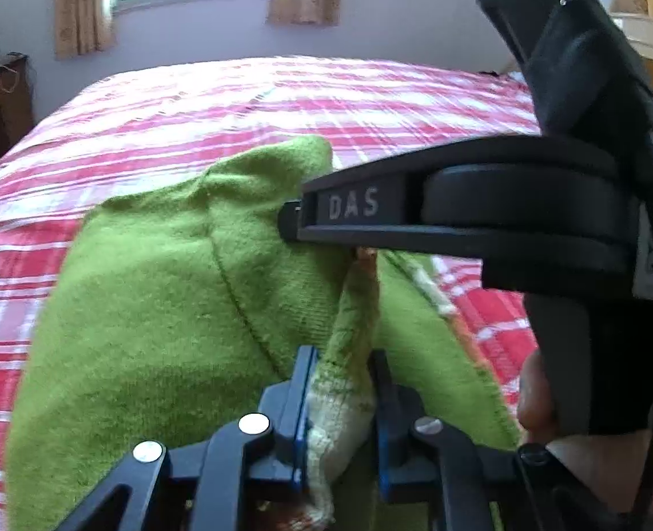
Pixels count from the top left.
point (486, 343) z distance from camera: 8 inches.
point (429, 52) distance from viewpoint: 69 inches.
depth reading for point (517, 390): 7 inches.
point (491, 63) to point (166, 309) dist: 92 inches.
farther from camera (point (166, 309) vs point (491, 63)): Point (491, 63).
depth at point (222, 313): 6 inches.
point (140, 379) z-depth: 4 inches.
